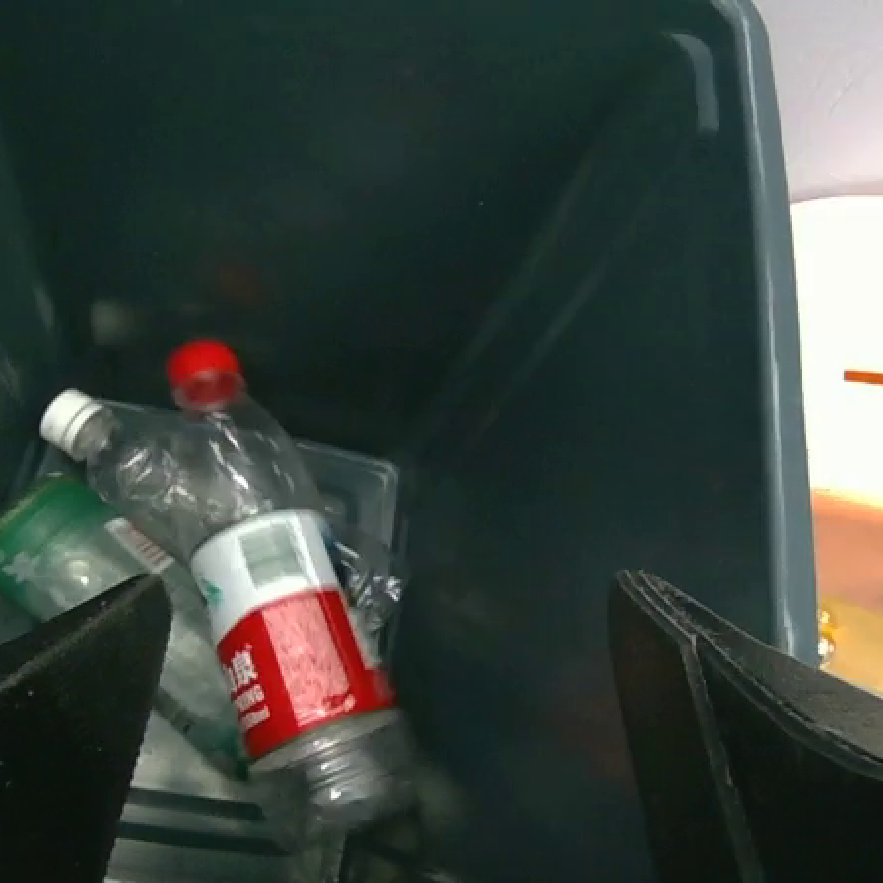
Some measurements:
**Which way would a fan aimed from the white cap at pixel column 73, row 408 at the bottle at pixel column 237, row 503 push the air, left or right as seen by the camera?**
Right

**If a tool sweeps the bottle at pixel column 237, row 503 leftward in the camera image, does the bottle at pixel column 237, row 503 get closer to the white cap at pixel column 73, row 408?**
Yes

